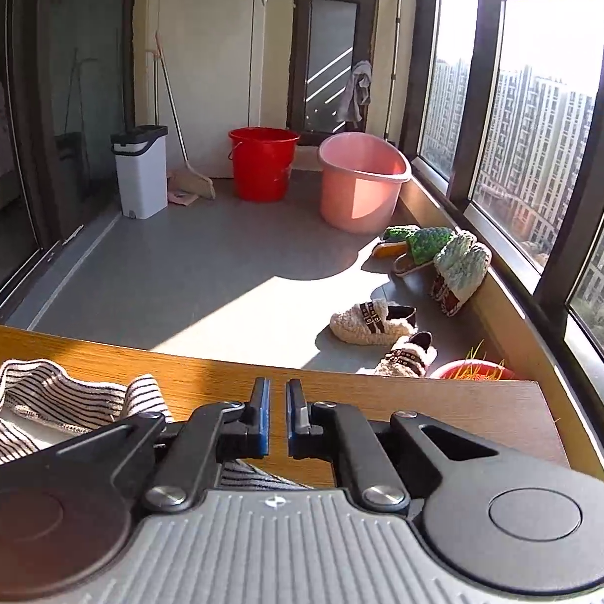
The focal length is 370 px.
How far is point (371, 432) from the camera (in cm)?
8.1
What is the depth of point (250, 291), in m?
1.169
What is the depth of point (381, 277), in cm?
118.7
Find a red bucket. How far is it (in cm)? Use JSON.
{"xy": [261, 155], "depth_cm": 150.1}
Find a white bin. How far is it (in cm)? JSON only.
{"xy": [140, 150], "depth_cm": 130.3}
